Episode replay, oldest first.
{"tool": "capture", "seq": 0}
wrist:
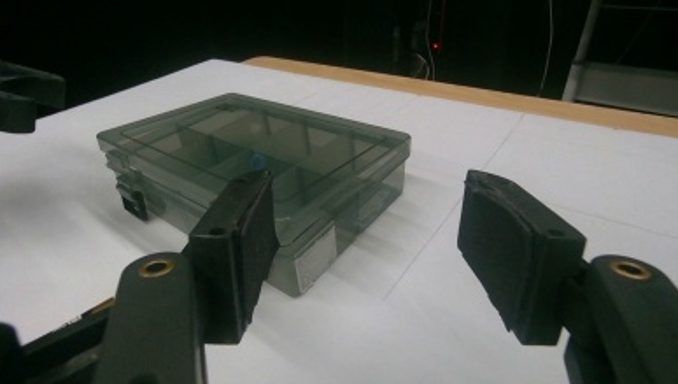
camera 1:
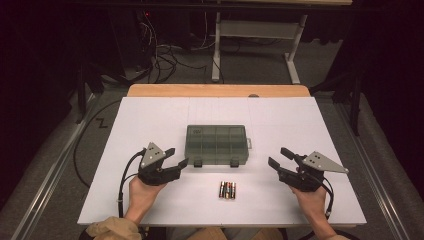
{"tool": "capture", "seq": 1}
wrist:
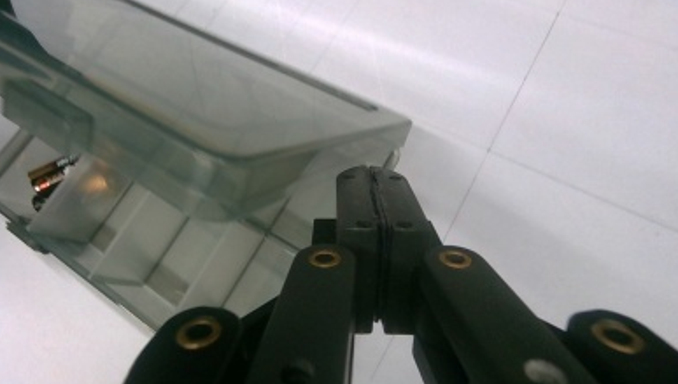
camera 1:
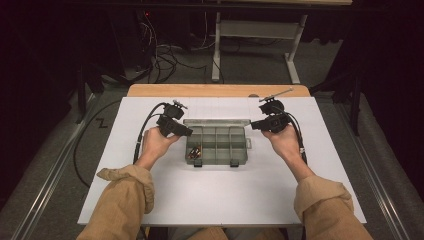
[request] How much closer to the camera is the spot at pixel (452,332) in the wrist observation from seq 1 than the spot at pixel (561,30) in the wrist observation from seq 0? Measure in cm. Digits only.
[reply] 130.8
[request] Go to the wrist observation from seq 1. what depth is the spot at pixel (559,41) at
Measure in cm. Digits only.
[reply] 22.7
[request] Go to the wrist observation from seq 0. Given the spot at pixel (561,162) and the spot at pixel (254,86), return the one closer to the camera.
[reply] spot at pixel (561,162)
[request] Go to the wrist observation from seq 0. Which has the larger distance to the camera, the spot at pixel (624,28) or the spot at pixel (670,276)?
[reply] spot at pixel (624,28)
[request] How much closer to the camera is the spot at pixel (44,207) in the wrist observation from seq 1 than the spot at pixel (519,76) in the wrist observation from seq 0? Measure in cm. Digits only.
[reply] 133.0
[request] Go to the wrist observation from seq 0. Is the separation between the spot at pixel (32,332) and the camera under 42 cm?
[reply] yep
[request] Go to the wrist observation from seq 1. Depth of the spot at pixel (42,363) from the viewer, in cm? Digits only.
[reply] 21.1
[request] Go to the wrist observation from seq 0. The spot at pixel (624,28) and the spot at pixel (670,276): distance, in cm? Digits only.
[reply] 148.7
